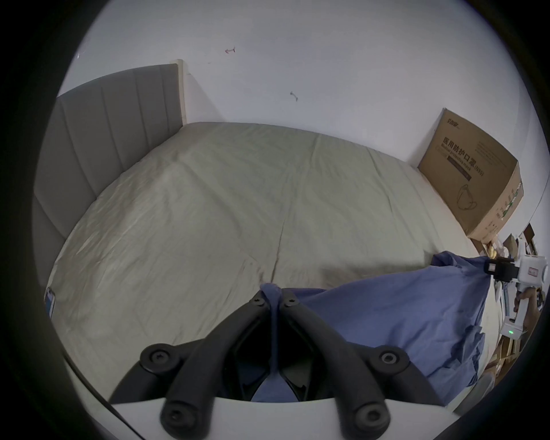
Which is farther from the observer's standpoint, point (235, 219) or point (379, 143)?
point (379, 143)

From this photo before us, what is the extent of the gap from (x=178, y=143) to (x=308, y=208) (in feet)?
1.81

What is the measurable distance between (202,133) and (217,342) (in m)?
0.74

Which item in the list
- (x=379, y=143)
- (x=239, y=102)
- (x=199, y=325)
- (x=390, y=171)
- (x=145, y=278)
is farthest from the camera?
(x=379, y=143)

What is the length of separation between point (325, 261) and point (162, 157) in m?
0.57

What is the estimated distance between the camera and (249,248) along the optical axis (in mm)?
258

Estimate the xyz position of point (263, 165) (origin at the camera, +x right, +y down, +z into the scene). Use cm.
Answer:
(-3.3, -15.4, 43.4)

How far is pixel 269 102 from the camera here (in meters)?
0.66

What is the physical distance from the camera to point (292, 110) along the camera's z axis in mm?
683

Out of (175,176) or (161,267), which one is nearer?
(161,267)

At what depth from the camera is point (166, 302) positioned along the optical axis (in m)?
0.18

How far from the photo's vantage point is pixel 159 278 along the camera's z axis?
7.83 inches

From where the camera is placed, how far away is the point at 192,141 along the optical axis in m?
0.53

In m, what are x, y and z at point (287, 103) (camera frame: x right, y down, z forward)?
(0.060, -0.571, 0.658)

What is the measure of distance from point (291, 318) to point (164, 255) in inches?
9.59

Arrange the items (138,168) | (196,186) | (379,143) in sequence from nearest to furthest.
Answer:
(196,186) → (138,168) → (379,143)

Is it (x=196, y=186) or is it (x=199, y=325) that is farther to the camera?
(x=196, y=186)

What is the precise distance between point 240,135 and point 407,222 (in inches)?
25.60

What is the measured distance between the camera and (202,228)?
270 mm

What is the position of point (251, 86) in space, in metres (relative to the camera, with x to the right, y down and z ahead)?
(-0.113, -0.640, 0.600)

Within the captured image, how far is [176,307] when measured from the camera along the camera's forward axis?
178 mm

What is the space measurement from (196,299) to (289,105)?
0.84 meters

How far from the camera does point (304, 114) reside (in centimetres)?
69.3
